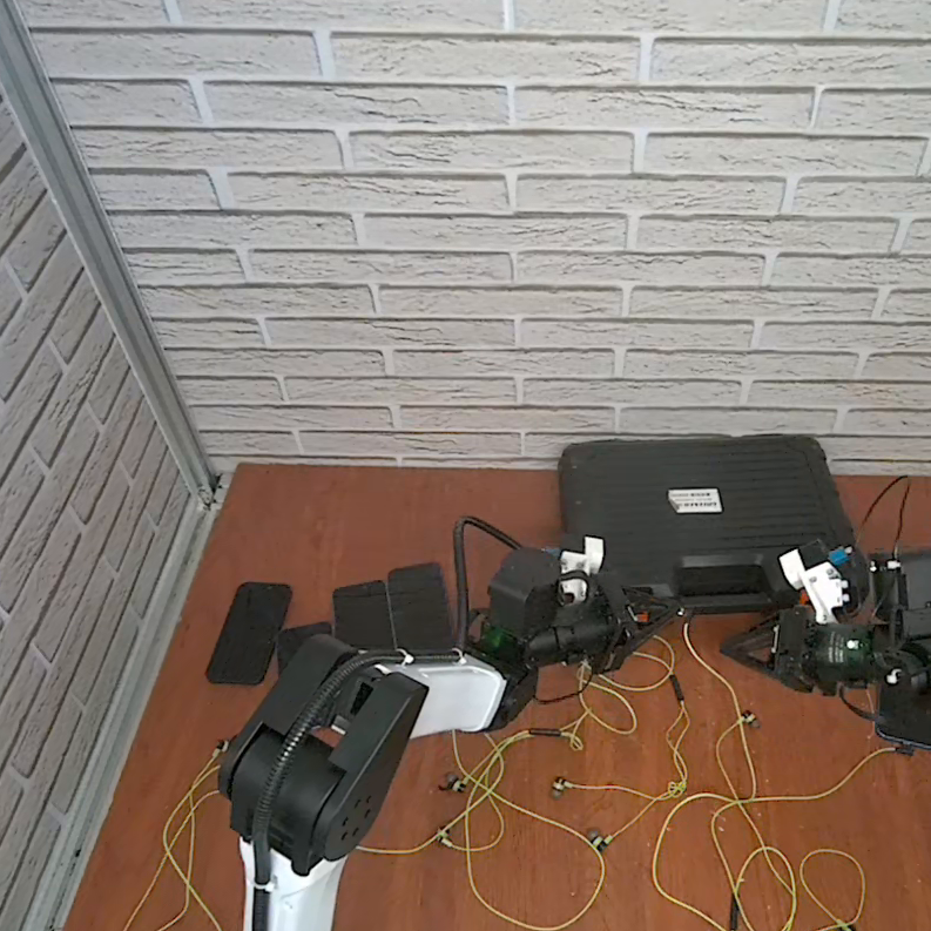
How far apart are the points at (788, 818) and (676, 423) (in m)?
0.558
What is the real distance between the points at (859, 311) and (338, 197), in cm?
63.8
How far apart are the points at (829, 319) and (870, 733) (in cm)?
51.0
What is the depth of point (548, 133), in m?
0.894
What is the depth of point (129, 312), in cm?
101.8
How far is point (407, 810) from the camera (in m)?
0.925
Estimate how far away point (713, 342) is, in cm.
109.8
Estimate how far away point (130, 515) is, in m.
1.080
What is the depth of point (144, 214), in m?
0.962
